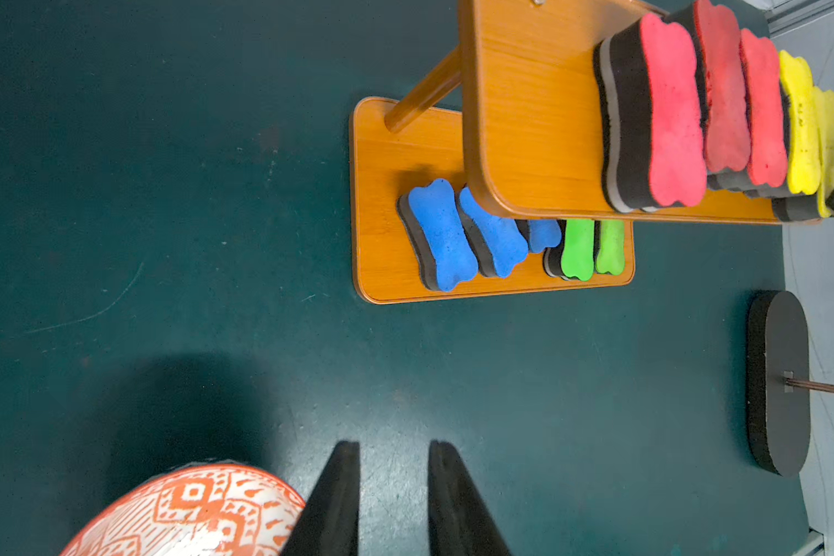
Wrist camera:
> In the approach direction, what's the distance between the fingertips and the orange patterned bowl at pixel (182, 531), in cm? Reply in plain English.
Moving straight along its axis, the tool tip reaches the level of the orange patterned bowl at pixel (182, 531) after 5.0 centimeters.
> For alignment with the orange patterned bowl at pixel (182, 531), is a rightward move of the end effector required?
nope
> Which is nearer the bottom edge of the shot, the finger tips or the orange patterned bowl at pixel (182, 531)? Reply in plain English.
The orange patterned bowl at pixel (182, 531) is nearer the bottom of the shot than the finger tips.
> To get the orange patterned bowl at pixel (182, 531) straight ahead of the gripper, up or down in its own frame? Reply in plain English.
To aim directly at the orange patterned bowl at pixel (182, 531), the end effector must shift, in its own frame, down.
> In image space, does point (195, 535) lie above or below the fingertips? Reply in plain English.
In the photo, point (195, 535) is below the fingertips.
